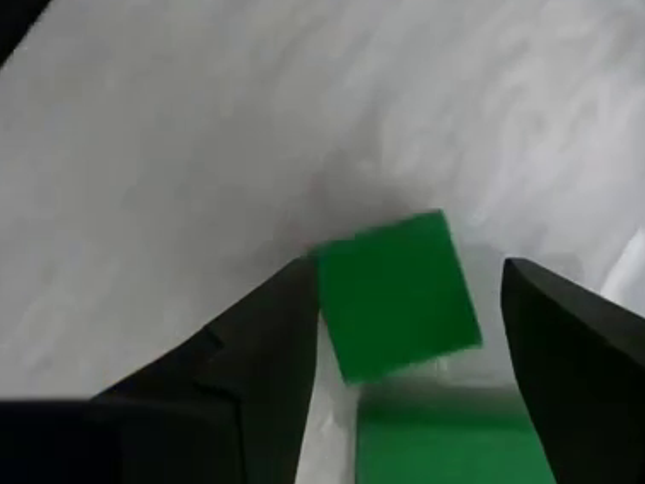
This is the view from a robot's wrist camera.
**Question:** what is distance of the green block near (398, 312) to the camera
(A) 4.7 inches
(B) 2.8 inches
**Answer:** A

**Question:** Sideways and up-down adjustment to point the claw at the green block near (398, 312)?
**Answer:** 0.0 inches to the left and 0.4 inches down.

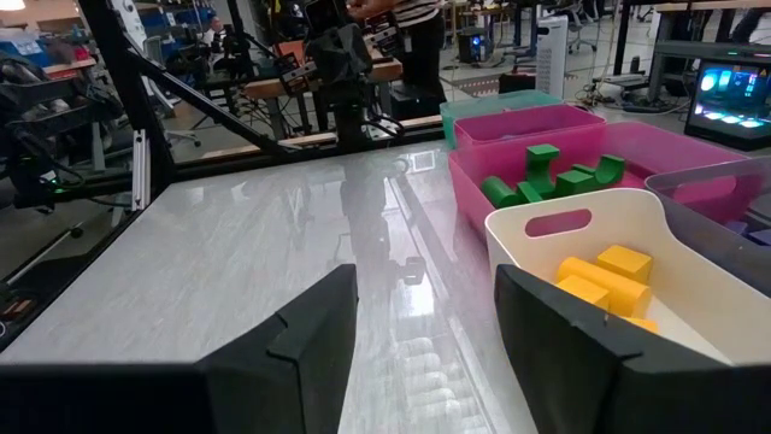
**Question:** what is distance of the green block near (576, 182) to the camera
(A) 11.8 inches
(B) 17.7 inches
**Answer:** B

